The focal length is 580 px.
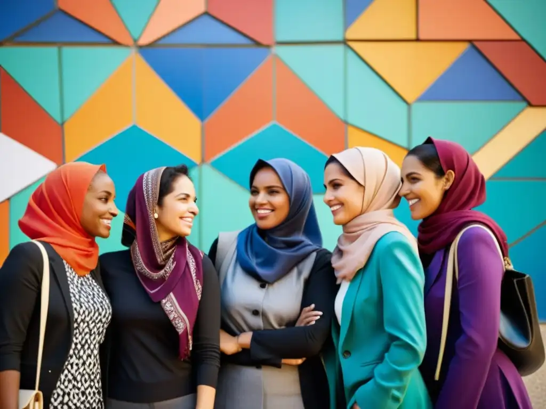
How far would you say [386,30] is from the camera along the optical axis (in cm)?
421

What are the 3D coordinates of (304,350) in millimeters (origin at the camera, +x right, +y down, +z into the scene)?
(134, 617, 2441)

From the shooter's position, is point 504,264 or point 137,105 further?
point 137,105

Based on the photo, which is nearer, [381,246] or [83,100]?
[381,246]

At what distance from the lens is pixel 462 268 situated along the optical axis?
7.64 ft

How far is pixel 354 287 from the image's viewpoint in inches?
95.6

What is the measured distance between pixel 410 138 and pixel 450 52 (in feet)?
2.30

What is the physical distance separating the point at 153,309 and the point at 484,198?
5.07 ft

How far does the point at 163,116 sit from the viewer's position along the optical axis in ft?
13.5

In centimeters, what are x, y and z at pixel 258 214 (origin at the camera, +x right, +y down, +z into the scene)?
(-7, 5, 273)

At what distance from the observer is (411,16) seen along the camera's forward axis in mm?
4227

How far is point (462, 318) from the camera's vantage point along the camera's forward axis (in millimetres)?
2285

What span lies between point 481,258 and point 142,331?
1.41 meters

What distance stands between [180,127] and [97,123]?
59 cm

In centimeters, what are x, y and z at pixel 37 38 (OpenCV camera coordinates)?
(-169, -119, 415)

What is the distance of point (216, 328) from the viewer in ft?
8.14

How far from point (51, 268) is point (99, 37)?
7.90 feet

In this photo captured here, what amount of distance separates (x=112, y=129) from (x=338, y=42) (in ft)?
5.71

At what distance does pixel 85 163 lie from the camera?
2590 mm

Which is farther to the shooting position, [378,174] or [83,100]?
[83,100]

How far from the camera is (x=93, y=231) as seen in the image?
2.51m
